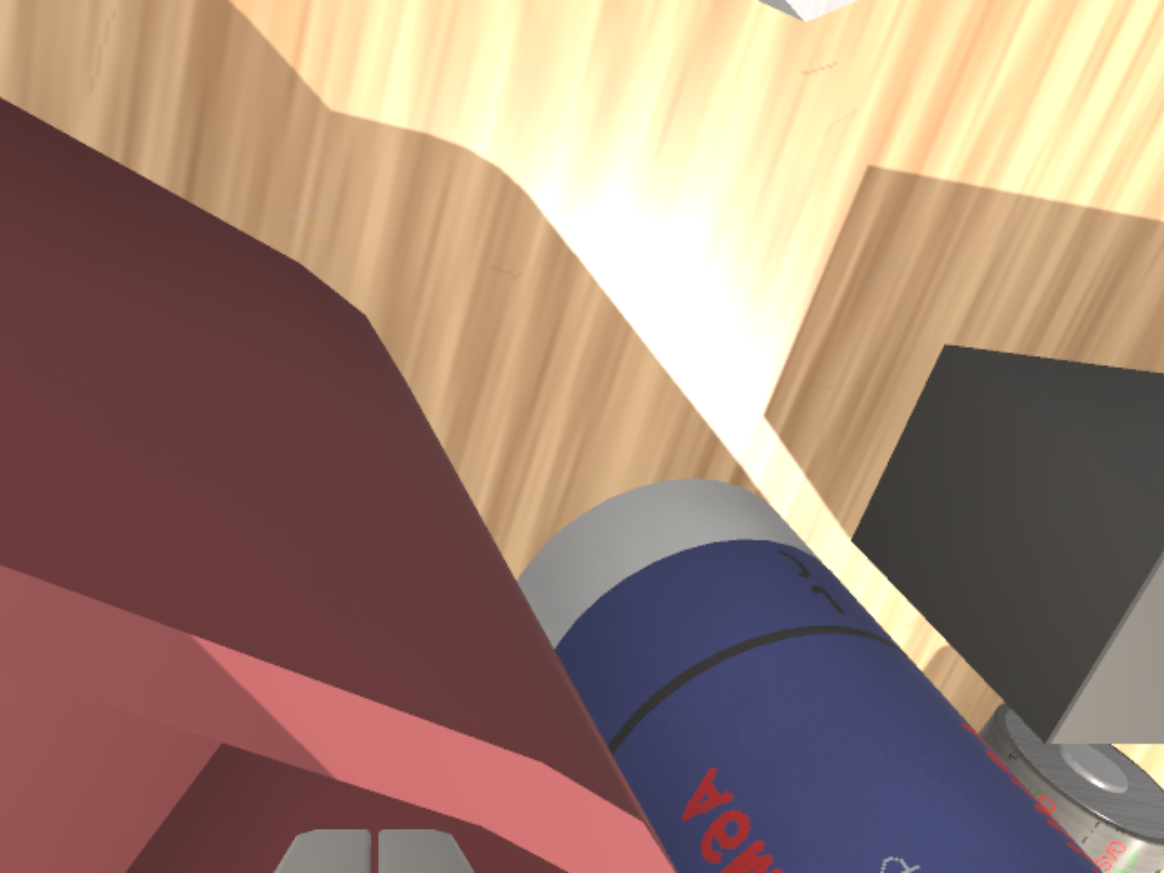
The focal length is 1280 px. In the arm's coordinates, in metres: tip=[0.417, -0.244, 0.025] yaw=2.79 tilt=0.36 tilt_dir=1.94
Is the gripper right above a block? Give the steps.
Block: pixel (1046, 537)
Where the gripper would land: (270, 510)
Offset right in the image ≈ 0.092 m
Offset up in the image ≈ 0.000 m
Image right, in the arm's axes = (cos(yaw), sin(yaw)) = (cos(2.79), sin(2.79)) = (-0.939, 0.344)
Image up, in the arm's axes = (-sin(yaw), cos(yaw)) = (-0.344, -0.939)
Move = offset right · image right + offset up · image up = 0.092 · (-0.939, 0.344) + 0.000 · (-0.344, -0.939) = (-0.086, 0.032) m
Target = tip + move = (0.417, -0.244) + (-0.086, 0.032) = (0.331, -0.212) m
Length of the move = √((-0.086)² + 0.032²) = 0.092 m
Lined up (within 0.02 m)? 0.092 ≥ 0.02, so no
